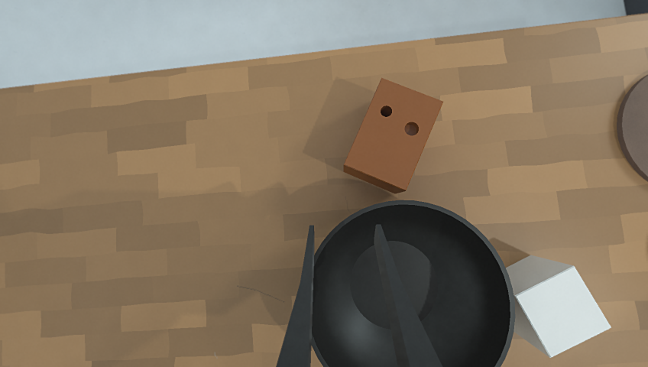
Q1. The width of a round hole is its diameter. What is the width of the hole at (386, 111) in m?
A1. 0.007

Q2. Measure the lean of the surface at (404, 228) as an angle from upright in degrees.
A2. 48

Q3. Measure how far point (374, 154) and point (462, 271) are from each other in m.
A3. 0.098

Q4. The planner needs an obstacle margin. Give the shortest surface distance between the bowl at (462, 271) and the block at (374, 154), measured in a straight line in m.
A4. 0.007

